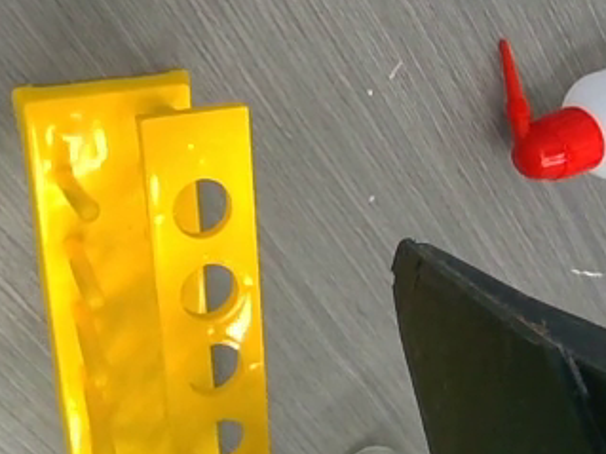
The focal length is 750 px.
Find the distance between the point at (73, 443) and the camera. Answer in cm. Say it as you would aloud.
thirty-four centimetres
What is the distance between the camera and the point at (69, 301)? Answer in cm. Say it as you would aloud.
thirty-two centimetres
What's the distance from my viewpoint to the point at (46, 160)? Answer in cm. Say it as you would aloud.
thirty-one centimetres
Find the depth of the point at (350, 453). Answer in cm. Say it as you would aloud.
forty-four centimetres
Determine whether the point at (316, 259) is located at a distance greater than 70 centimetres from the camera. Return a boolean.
false
